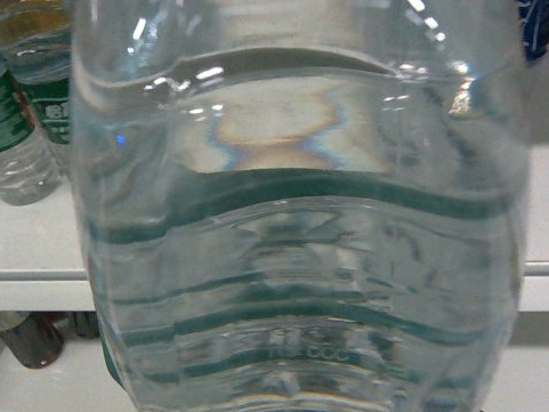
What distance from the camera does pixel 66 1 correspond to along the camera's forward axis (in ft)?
1.063

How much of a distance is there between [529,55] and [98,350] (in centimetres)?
65.5

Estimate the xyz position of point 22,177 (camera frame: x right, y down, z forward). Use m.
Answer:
(-0.230, -0.026, 0.404)

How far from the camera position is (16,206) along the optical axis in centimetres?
42.3

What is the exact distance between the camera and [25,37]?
1.070 feet

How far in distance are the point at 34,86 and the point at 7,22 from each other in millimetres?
46

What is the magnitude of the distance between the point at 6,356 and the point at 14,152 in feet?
1.356

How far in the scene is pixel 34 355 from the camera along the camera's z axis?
0.602 meters

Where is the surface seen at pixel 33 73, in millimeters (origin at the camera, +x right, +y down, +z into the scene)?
(-182, -100, 341)

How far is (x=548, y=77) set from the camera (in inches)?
19.73

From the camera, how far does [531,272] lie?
31.8 centimetres

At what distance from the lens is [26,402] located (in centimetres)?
58.6

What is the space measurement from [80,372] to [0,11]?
0.484 metres

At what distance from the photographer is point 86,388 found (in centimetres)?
59.6

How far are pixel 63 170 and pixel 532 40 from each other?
483 mm

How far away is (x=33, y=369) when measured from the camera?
62.1 cm

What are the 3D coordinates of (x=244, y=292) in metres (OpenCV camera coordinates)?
(-0.006, 0.018, 0.093)
